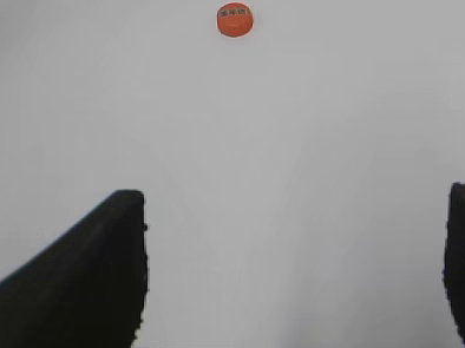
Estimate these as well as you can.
(1) Can you tell whether the cap is broader than 2 cm? (Y/N)
Solution: Y.
(2) what depth is the cap at
I need it in cm.
Solution: About 47.8 cm from the camera.
